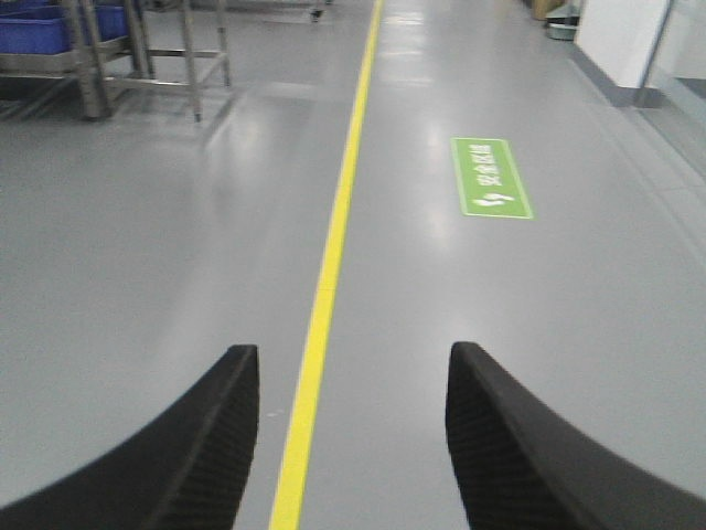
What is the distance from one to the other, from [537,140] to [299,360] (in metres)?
1.64

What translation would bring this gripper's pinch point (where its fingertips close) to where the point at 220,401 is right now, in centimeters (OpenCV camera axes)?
(-2.2, -0.4, -2.9)

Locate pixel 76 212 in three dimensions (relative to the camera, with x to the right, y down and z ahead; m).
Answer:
(-1.095, -0.136, 2.178)

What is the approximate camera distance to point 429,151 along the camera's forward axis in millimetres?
2428

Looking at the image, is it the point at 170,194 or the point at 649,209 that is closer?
the point at 649,209

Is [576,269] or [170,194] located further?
[170,194]

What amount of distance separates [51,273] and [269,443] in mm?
1154

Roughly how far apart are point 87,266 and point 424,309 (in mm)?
1178

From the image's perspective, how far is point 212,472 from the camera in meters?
0.08

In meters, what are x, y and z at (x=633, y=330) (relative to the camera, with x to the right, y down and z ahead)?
(0.761, 0.227, 1.480)

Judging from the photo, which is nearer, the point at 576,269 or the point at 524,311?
the point at 524,311

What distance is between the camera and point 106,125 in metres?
2.89

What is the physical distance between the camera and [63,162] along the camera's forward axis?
2527 mm

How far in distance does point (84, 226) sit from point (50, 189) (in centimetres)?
38.6

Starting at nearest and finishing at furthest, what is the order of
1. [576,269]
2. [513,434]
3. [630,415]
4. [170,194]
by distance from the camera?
[513,434] → [630,415] → [576,269] → [170,194]

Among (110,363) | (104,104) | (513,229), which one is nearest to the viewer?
(110,363)

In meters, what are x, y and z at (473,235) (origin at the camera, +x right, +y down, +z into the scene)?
(0.413, -0.037, 1.849)

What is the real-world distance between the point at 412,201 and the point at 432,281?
1.606 feet

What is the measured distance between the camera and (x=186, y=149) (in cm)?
267.6

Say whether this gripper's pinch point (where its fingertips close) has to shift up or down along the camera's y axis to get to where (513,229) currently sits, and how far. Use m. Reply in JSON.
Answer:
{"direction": "up", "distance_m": 0.091}

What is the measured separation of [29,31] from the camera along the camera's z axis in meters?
2.59

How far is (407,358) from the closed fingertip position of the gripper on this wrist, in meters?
1.27

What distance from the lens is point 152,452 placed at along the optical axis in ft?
0.25

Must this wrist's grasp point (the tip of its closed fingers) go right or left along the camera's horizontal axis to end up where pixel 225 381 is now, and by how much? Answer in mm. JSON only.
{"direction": "left", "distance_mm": 23}

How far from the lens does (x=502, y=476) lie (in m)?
0.10

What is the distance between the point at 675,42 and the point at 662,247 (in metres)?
1.75

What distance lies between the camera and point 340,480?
3.539ft
